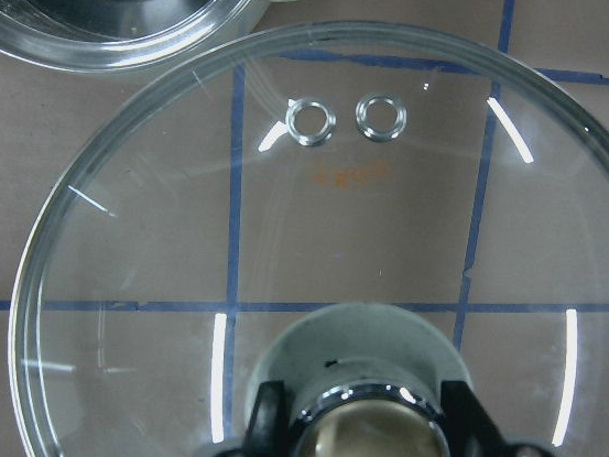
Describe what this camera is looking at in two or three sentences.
The camera looks down on a large, clear, round dish-like object with two small shiny metal rings in view near its top. Under it is a brownish-grey surface marked with blue lines, and part of another shiny round object shows at the top left. Dark gripper parts and a round object with a shiny rim are at the bottom edge.
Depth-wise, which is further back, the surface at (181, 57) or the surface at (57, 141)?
surface at (57, 141)
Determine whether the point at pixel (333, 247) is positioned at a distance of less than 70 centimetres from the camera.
Yes.
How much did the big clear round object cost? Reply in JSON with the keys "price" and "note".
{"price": null, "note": "The photo doesn't show what it cost, so I can't tell."}
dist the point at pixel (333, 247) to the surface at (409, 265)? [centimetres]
8.2
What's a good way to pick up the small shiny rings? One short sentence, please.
Grip one ring at a time by its outer edge, gently, so it doesn't slip away.
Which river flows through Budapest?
The Danube
